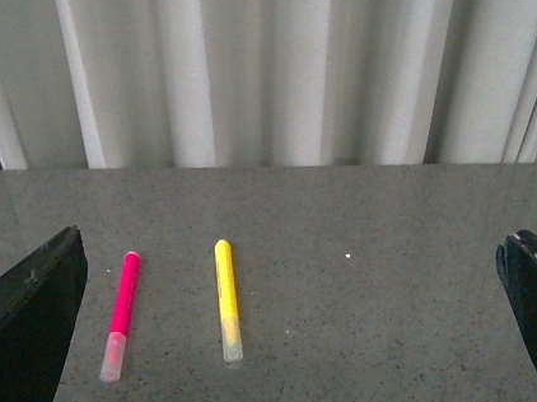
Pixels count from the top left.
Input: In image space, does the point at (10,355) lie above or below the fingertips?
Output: below
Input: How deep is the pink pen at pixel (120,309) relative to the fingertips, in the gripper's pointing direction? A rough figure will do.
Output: 0.23 m
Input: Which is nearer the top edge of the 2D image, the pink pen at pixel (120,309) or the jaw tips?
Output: the jaw tips
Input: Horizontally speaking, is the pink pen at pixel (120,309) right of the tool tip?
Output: no
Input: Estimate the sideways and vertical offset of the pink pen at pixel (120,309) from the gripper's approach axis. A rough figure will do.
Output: left 0.12 m and down 0.29 m
